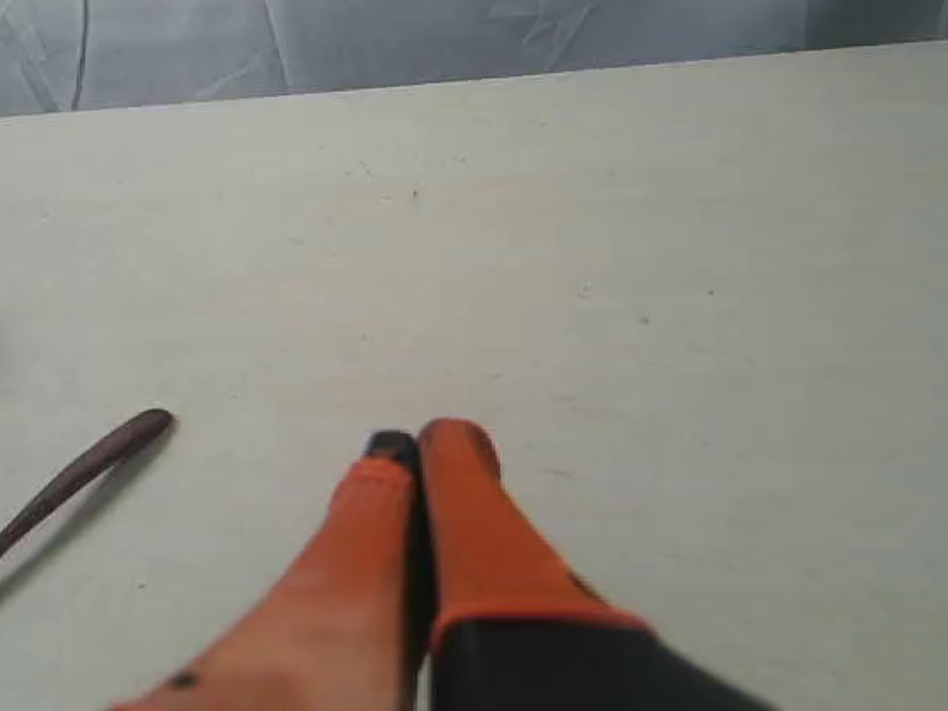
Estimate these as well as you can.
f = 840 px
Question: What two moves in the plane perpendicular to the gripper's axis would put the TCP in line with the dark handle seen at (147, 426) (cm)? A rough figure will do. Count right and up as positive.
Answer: [-12, -13]

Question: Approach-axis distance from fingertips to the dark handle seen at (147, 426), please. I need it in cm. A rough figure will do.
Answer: 23

